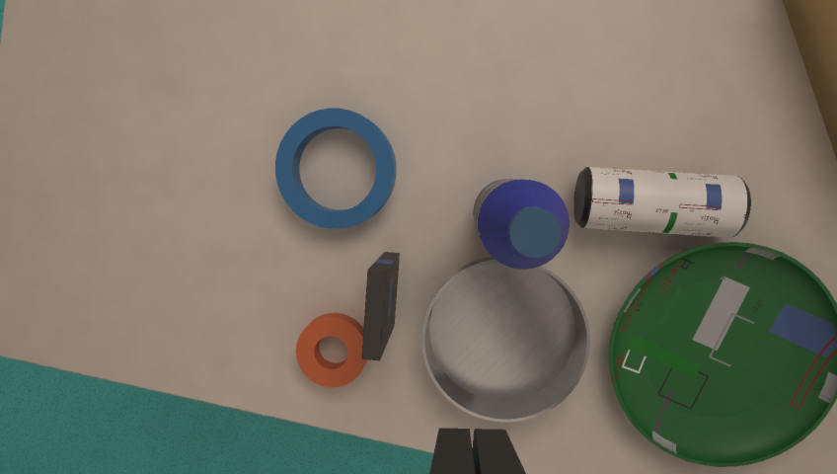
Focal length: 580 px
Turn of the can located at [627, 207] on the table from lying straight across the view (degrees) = 3
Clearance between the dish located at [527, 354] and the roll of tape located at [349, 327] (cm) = 5.5
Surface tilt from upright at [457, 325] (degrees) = 90
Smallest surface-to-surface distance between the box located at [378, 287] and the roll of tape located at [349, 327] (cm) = 1.5
